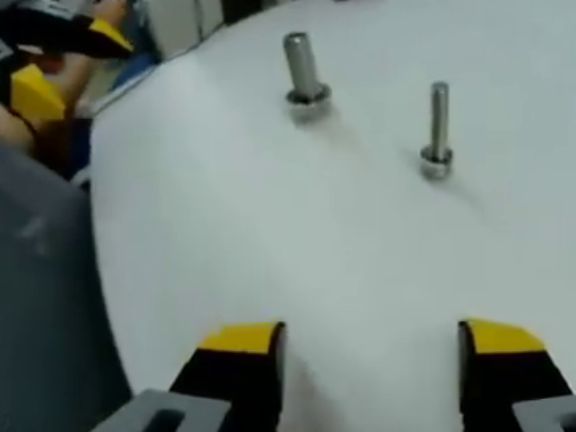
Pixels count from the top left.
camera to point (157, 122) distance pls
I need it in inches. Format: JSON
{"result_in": 13.2}
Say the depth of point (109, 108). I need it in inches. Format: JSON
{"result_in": 16.5}
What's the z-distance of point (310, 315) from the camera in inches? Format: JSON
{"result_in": 6.2}
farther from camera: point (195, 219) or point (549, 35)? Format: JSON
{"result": "point (549, 35)"}
